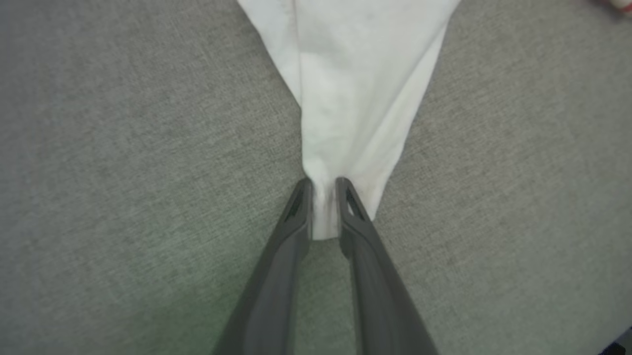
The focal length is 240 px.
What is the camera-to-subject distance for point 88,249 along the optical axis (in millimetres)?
88

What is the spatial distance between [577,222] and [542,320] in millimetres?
51

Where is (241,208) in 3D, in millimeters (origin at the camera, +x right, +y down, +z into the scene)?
(-28, 15, 92)

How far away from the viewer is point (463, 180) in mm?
101

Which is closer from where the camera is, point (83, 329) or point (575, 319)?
point (83, 329)

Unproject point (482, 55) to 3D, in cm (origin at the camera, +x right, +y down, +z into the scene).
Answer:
(7.2, -4.8, 10.0)

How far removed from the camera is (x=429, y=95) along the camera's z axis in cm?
9.8

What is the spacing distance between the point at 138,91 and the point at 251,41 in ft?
0.155

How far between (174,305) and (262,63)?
100mm

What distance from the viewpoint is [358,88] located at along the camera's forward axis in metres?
0.094

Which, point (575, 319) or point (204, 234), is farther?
point (575, 319)

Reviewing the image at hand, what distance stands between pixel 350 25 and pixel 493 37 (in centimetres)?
6.4

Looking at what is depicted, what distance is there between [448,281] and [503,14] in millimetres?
119

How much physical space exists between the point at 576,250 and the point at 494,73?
9.4cm

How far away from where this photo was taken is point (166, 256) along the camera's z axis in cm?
9.1

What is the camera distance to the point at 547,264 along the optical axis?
10.7cm

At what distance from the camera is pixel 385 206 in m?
0.098

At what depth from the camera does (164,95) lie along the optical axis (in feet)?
0.296

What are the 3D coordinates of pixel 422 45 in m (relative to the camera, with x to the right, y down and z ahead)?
(0.044, -0.050, 0.096)

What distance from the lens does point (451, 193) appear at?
0.100 m
